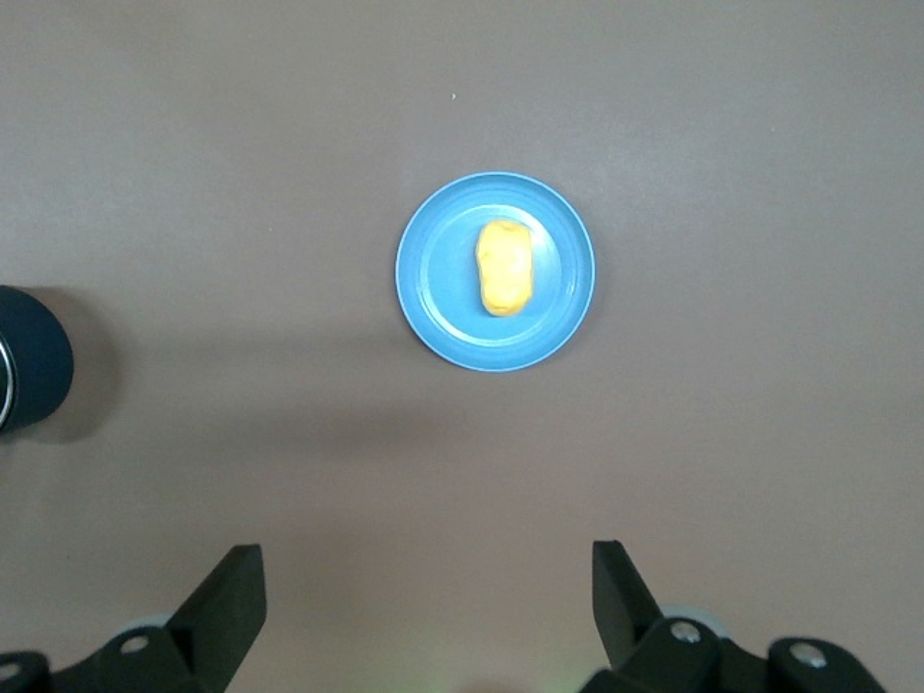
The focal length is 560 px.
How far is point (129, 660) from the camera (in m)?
0.099
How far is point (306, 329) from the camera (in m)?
0.596
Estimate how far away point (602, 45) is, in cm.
53.6
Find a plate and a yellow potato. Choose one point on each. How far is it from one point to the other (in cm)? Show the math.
Plate: pixel (438, 280), depth: about 57.4 cm
Yellow potato: pixel (506, 244), depth: about 53.1 cm
Offset in the image plane: about 7.3 cm
Depth offset = 57.4 - 53.1 = 4.3 cm
Distance = sqrt(offset in the image plane^2 + depth offset^2) = sqrt(7.3^2 + 4.3^2) = 8.5 cm
